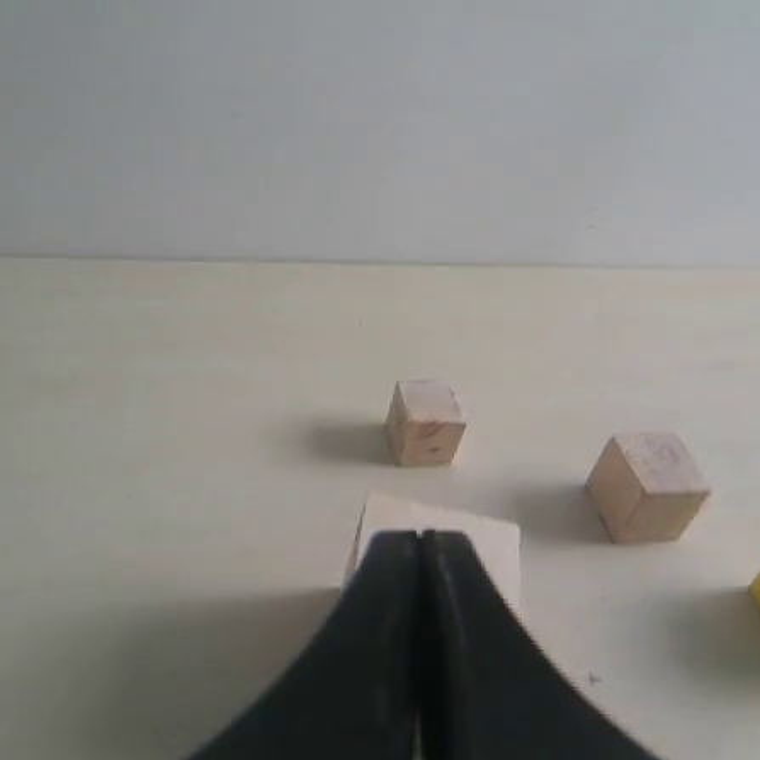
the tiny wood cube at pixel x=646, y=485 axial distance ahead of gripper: 35.6 centimeters
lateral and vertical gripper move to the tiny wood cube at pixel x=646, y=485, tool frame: 13.9 centimeters to the right, 17.5 centimeters down
